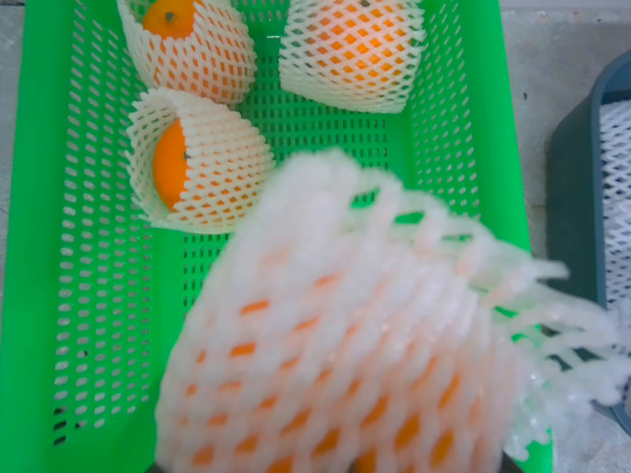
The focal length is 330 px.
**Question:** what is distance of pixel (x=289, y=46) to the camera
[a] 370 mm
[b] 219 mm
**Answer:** b

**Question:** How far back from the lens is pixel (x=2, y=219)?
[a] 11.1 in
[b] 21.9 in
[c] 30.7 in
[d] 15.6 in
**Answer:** a

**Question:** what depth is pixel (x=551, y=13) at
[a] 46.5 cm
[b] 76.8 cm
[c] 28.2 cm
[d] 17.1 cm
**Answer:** c

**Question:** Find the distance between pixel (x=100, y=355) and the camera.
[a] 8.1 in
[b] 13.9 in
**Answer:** a

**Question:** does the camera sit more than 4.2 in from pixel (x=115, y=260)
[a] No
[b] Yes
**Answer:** b

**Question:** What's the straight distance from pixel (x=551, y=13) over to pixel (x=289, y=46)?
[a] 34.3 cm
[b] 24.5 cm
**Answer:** b

